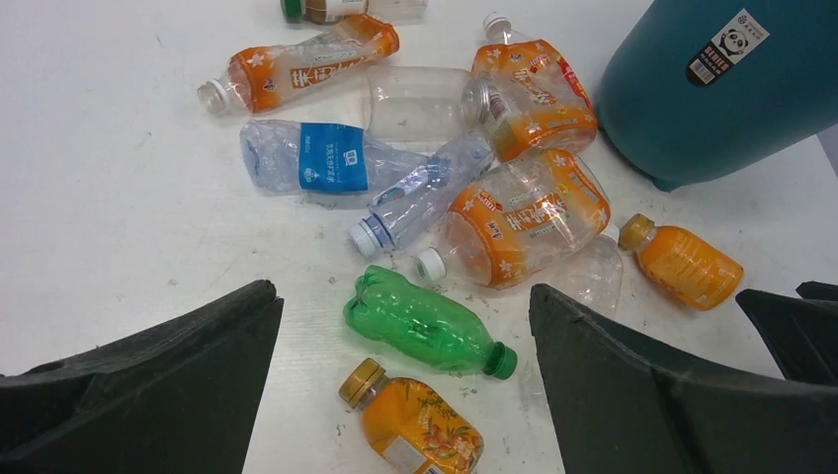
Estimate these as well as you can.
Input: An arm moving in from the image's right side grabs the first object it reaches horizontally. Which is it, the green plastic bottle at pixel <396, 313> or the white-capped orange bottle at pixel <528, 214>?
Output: The white-capped orange bottle.
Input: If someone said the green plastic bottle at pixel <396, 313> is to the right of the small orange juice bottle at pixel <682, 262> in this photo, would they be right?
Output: No.
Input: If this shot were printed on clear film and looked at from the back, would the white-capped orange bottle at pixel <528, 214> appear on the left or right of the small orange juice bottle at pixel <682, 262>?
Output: Right.
